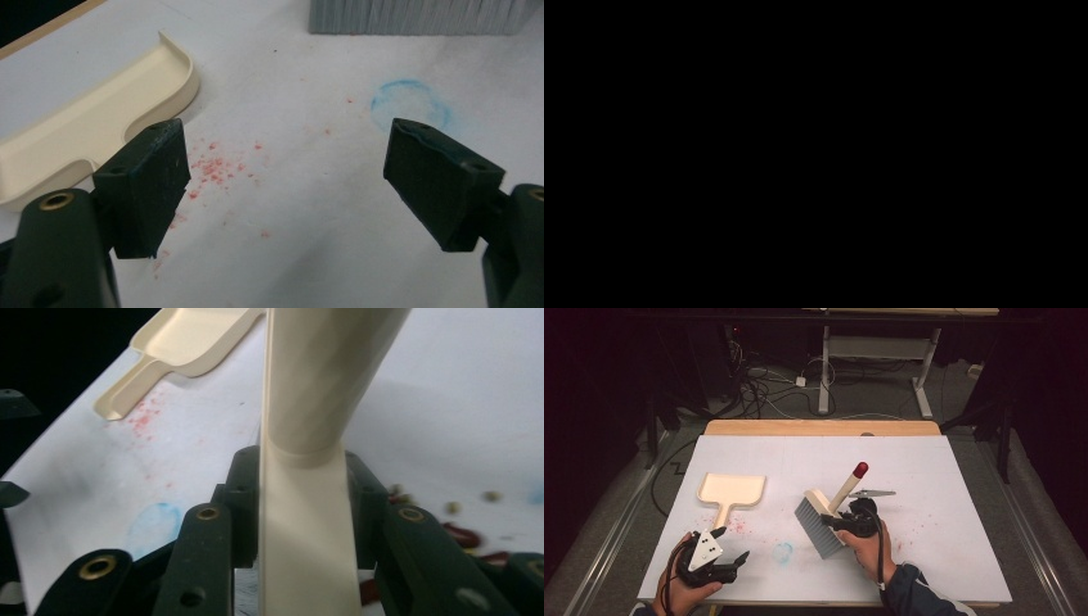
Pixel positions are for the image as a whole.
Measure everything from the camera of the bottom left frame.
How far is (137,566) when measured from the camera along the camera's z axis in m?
0.064

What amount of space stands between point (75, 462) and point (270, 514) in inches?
11.63

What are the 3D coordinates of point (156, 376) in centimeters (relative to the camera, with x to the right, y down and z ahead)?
(-12.4, -9.1, 29.8)

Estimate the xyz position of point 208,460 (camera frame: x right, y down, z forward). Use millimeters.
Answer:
(-46, -1, 205)

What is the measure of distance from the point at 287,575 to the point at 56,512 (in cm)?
27.7

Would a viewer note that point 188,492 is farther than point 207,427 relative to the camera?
No

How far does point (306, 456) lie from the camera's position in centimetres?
9.3

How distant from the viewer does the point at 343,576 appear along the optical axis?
7.3 cm

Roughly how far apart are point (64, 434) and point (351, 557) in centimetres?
38.8

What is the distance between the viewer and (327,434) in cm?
8.6

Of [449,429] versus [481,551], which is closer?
[481,551]

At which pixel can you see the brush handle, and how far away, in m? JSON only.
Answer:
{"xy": [308, 501], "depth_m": 0.085}

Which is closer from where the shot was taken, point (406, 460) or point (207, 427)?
point (406, 460)

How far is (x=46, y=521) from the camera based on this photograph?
10.22 inches

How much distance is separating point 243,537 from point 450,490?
0.329 ft

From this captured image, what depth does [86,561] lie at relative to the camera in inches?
2.34

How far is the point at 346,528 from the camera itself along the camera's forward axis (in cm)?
8.0

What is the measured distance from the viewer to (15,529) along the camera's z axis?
27.8 centimetres
